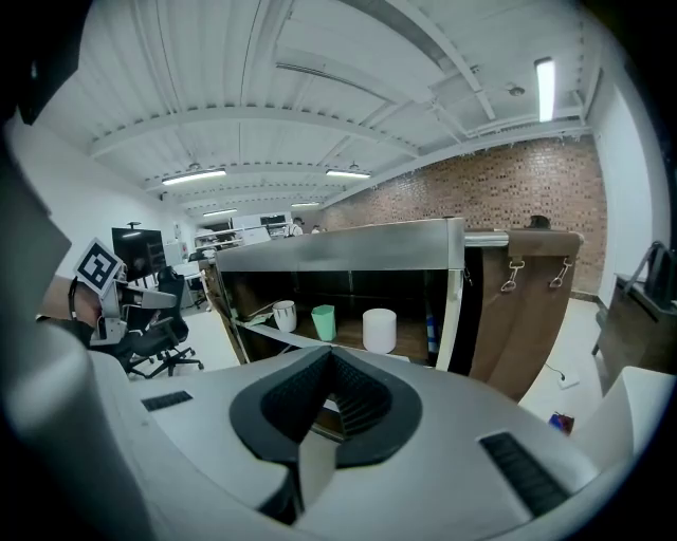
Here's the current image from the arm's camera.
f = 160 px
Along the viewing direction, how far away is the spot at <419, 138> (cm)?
Looking through the camera, the spot at <419, 138> is about 248.1 cm away.
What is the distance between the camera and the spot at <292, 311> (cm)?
From where the picture was taken, the spot at <292, 311> is about 50.5 cm away.
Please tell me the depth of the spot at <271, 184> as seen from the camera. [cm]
From the viewpoint of this photo, the spot at <271, 184> is 428.8 cm away.
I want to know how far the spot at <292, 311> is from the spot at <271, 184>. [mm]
The direct distance between the spot at <292, 311> and the spot at <271, 184> works out to 4984 mm.
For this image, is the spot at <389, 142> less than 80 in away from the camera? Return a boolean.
false
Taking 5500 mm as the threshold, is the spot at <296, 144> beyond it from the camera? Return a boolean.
false
